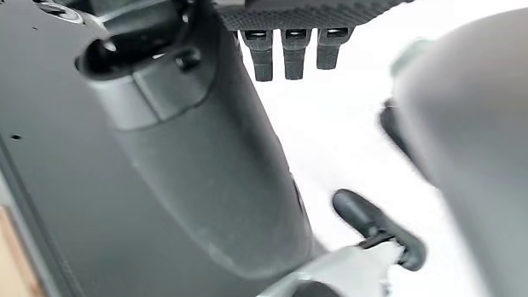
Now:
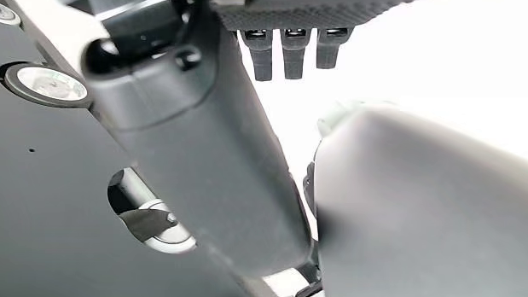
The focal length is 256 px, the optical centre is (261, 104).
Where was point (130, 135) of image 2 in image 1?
on the gripper
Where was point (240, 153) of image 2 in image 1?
moved
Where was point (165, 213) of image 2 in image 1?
hidden
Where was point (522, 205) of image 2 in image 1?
out of view
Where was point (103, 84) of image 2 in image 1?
on the gripper
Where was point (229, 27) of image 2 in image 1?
on the gripper
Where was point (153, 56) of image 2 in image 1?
on the gripper
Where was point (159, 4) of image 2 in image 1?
moved
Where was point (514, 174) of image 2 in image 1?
out of view
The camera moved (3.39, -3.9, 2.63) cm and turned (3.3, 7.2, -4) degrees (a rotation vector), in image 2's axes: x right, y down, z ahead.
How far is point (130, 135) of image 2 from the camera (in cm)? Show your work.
Same point in image 1: it moves with the camera, so can't triangulate
Estimated depth ≈ 6.1 cm
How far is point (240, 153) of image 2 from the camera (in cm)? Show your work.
Same point in image 1: it moved, so can't triangulate
Estimated depth ≈ 6.8 cm
